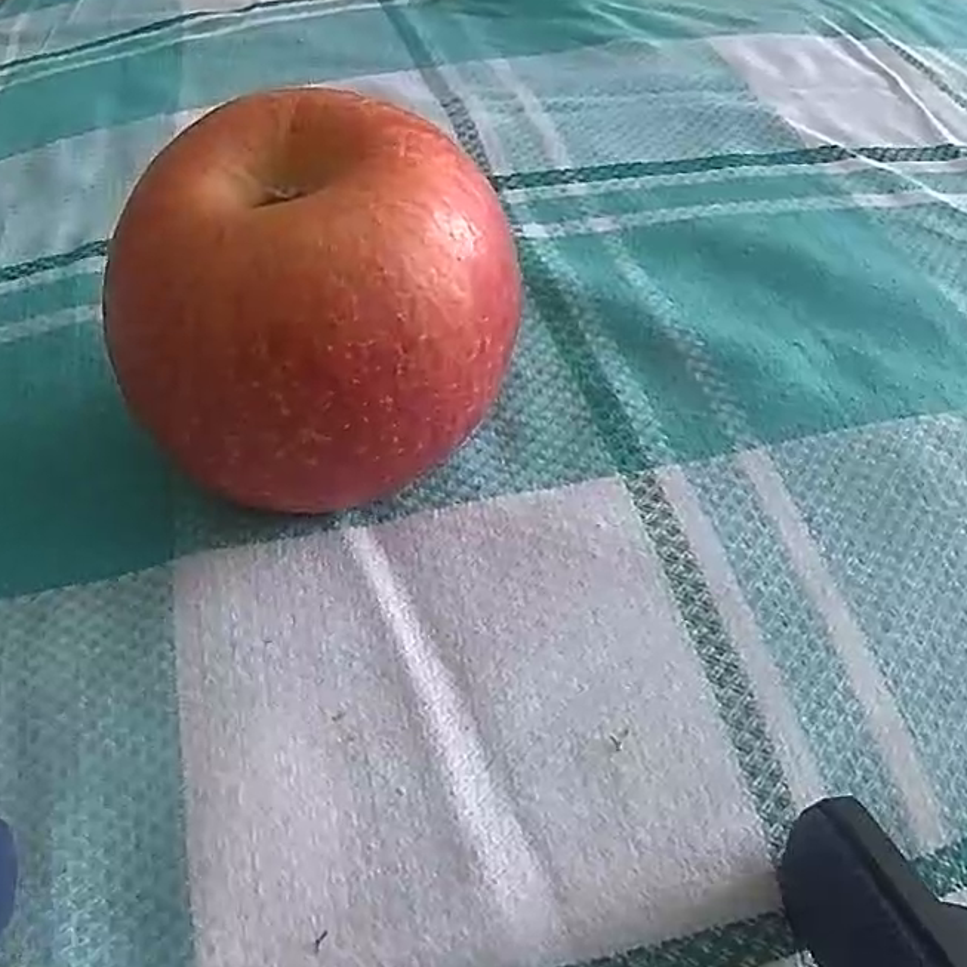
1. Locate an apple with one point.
310,299
